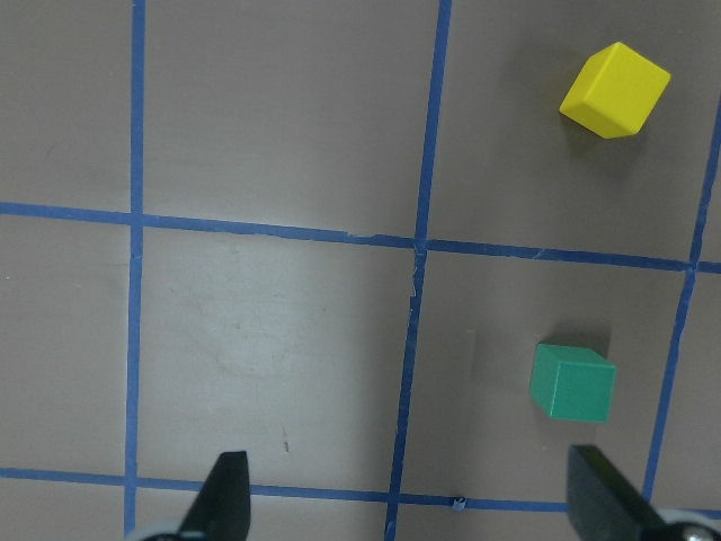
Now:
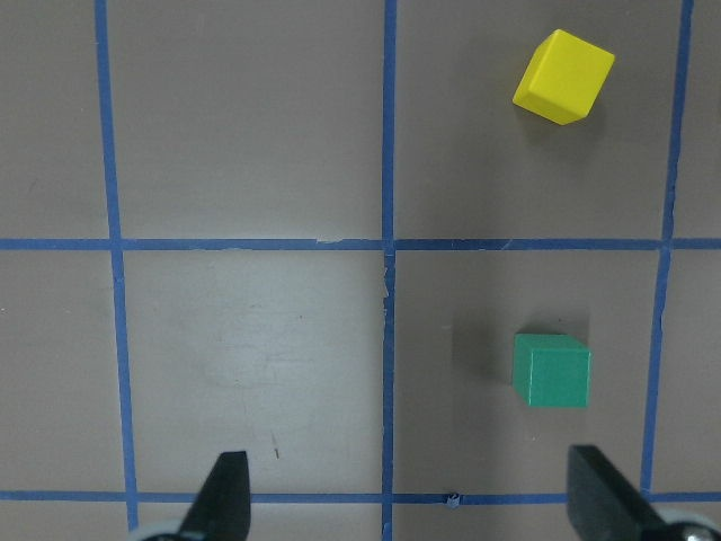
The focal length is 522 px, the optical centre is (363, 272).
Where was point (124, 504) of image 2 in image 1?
[122, 488]
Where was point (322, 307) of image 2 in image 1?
[347, 301]
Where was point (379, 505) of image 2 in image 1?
[384, 504]
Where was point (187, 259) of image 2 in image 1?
[211, 241]
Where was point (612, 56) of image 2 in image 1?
[668, 75]
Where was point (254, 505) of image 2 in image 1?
[256, 500]
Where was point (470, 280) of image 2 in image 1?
[498, 286]
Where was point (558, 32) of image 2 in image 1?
[618, 44]
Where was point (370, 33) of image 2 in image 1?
[423, 25]
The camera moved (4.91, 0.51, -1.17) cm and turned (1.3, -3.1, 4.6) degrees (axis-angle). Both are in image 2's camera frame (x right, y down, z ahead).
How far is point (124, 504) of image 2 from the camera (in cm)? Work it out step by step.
Match in image 1: (122, 488)
Lens distortion: small
Corrected for the turn = (122, 488) rotated by (-1.3, 3.1, -4.6) degrees = (171, 514)
Disparity in x = 171 − 124 = 47 px
Pixels from centre = 171 − 363 = -192 px
Depth = (focal length × move right − pixels from centre × move ahead) / disparity = (522 × 4.91 − (-192) × (-1.17)) / 47 = (2563.02 − 224.64) / 47 = 2338.38 / 47 = 49.8 cm
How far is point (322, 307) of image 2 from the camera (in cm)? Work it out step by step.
Match in image 1: (347, 301)
Lens distortion: small
Corrected for the turn = (347, 301) rotated by (-1.3, 3.1, -4.6) degrees = (378, 313)
Disparity in x = 378 − 322 = 56 px
Pixels from centre = 378 − 363 = 15 px
Depth = (focal length × move right − pixels from centre × move ahead) / disparity = (522 × 4.91 − 15 × (-1.17)) / 56 = (2563.02 − (-17.55)) / 56 = 2580.57 / 56 = 46.1 cm
